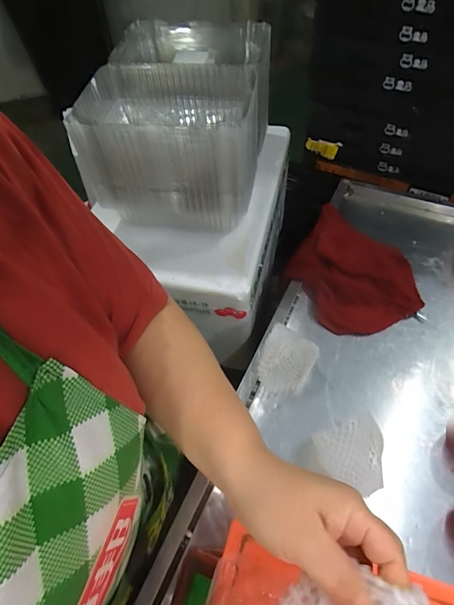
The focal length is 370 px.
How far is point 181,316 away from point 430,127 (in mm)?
678

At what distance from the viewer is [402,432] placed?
1.759 ft

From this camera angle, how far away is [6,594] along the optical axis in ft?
0.637

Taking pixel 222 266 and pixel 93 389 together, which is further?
pixel 222 266

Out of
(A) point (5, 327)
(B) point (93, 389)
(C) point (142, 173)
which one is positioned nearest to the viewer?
(A) point (5, 327)

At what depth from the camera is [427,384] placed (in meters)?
0.578

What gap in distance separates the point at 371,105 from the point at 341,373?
0.589m

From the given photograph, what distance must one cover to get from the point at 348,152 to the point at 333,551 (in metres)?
0.877

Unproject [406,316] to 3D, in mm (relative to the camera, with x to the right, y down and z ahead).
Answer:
(311, 24, 645)

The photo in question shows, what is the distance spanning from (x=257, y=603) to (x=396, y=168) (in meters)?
0.845

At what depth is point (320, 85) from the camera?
3.854 feet

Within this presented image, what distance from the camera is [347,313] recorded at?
2.135 ft

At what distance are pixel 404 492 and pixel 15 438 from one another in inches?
19.41

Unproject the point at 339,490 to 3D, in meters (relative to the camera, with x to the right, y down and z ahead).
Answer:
(0.076, 0.127, 0.253)

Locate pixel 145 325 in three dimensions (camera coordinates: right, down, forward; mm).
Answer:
(-76, 22, 349)

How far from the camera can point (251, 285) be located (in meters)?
0.639

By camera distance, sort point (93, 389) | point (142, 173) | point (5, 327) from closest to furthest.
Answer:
1. point (5, 327)
2. point (93, 389)
3. point (142, 173)

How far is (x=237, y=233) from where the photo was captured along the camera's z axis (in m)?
0.707

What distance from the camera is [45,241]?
0.227 meters

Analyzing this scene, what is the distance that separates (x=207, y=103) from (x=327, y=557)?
2.183 feet

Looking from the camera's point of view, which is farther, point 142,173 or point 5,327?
point 142,173

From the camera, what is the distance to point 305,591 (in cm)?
23.6
